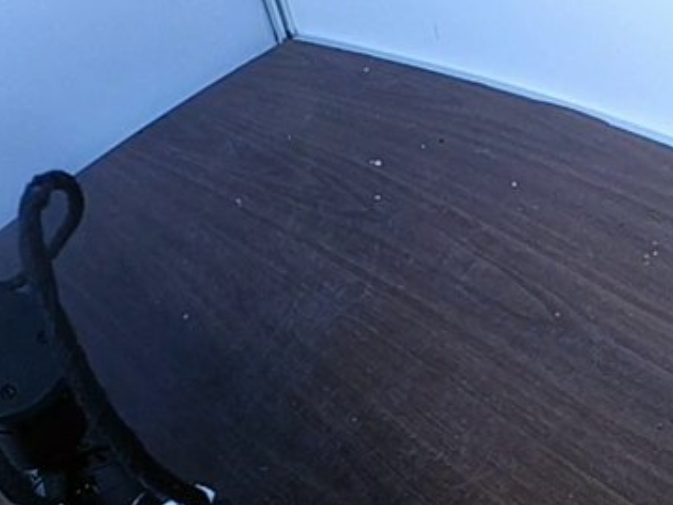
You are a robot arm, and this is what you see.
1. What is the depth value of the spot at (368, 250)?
0.528 m
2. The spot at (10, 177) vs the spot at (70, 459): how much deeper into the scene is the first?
0.527 m
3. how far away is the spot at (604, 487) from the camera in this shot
0.327 m
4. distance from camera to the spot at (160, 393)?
0.464 m
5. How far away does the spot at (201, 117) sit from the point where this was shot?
0.798 m
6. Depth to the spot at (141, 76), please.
0.856 m
